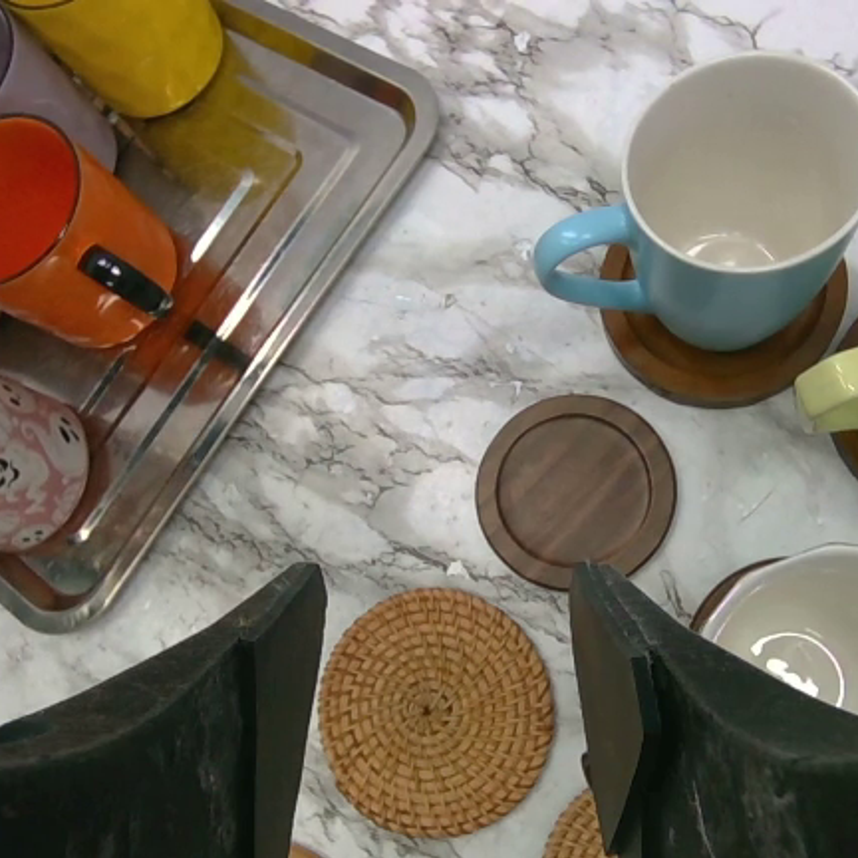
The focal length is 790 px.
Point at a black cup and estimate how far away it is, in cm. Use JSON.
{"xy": [857, 636], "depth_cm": 25.9}
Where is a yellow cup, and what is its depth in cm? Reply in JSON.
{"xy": [143, 40], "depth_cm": 39.9}
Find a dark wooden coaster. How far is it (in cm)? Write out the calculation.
Location: (576, 491)
Opposite edges: (476, 514), (671, 465)
Apparent span = sqrt((671 - 476)^2 + (514 - 465)^2) = 201 px
True span ≈ 9.0 cm
Depth = focal length * true span / apparent span = 790 * 9.0 / 201 = 35.4 cm
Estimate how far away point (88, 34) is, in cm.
38.4
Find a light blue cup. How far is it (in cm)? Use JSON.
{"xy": [747, 167], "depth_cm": 30.5}
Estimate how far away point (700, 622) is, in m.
0.33
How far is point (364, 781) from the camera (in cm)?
34.5
